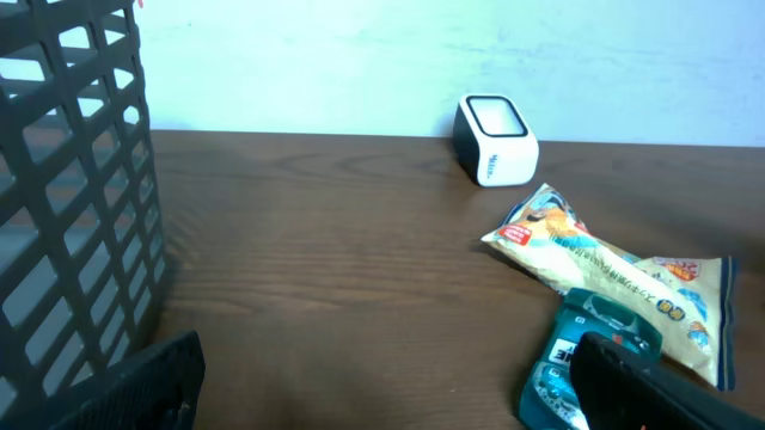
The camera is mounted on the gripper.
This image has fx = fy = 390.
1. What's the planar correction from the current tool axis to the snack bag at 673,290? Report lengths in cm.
You'd move 24.1cm right and 12.5cm down.
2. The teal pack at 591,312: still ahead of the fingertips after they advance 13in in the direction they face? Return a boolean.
false
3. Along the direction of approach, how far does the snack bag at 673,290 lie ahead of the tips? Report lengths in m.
It's 0.189m.
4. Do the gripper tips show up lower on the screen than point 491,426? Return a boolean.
False.
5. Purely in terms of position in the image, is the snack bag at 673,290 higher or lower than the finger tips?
The snack bag at 673,290 is higher in the image.
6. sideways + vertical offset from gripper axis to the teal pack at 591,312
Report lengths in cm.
Shift 16.3cm right and 13.0cm down.
